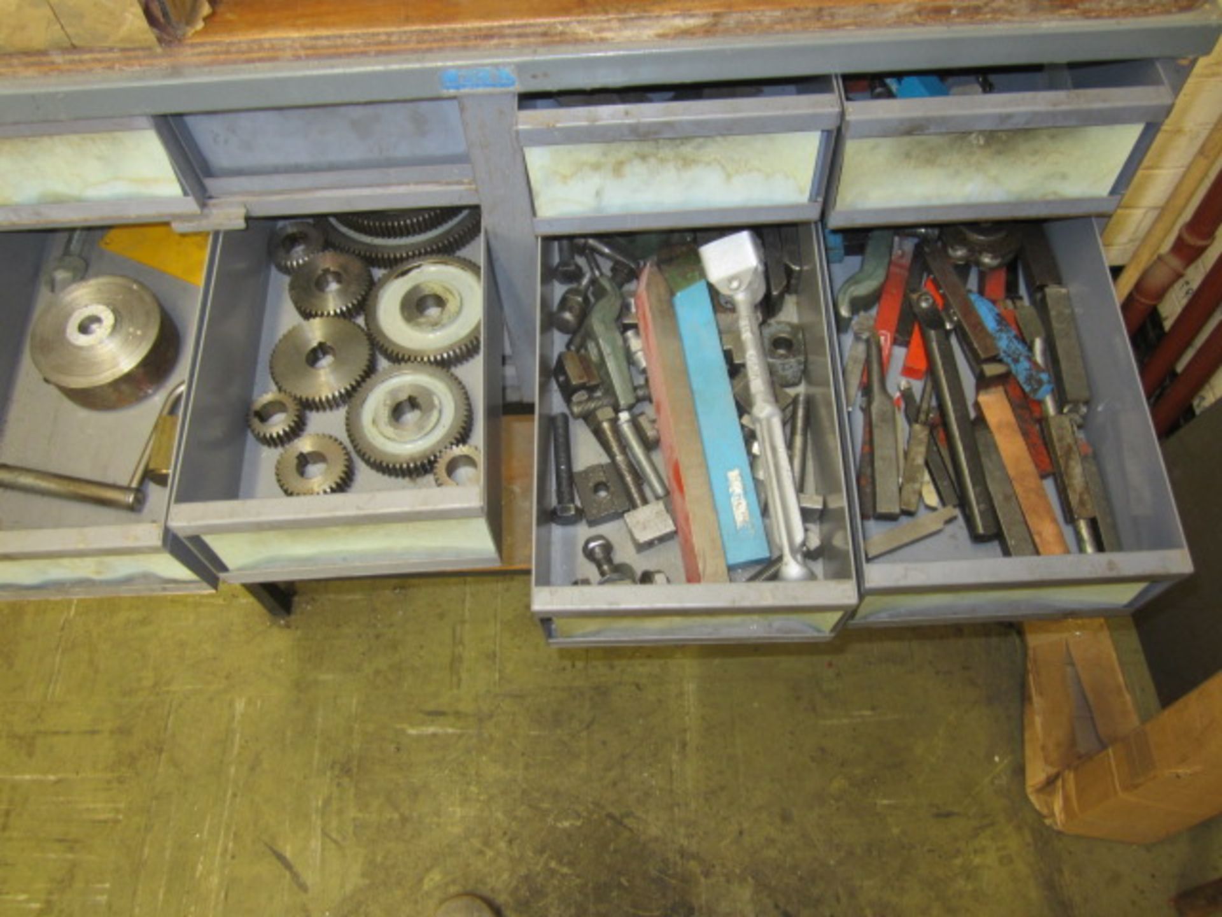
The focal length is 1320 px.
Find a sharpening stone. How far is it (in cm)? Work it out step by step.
Location: (721, 432)
Opposite edges: (689, 288), (748, 564)
Span in pixels = sqrt((748 - 689)^2 + (564 - 288)^2) = 282 px
True span ≈ 29.1 cm
Distance = focal length * true span / span in pixels = 1320 * 29.1 / 282 = 136.2 cm
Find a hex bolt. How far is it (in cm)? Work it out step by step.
Location: (564, 474)
Opposite edges: (559, 414), (567, 525)
Span in pixels = sqrt((567 - 559)^2 + (525 - 414)^2) = 111 px
True span ≈ 11.6 cm
Distance = focal length * true span / span in pixels = 1320 * 11.6 / 111 = 137.9 cm
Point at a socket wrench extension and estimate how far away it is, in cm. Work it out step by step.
Location: (766, 414)
Opposite edges: (730, 236), (798, 579)
Span in pixels = sqrt((798 - 730)^2 + (579 - 236)^2) = 350 px
True span ≈ 35.7 cm
Distance = focal length * true span / span in pixels = 1320 * 35.7 / 350 = 134.6 cm
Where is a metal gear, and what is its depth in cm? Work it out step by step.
Location: (403, 242)
Opposite edges: (331, 244), (478, 234)
Span in pixels = sqrt((478 - 331)^2 + (244 - 234)^2) = 147 px
True span ≈ 16.2 cm
Distance = focal length * true span / span in pixels = 1320 * 16.2 / 147 = 145.5 cm
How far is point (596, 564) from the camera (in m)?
1.365
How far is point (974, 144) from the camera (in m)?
1.198
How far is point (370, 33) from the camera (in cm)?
112.4
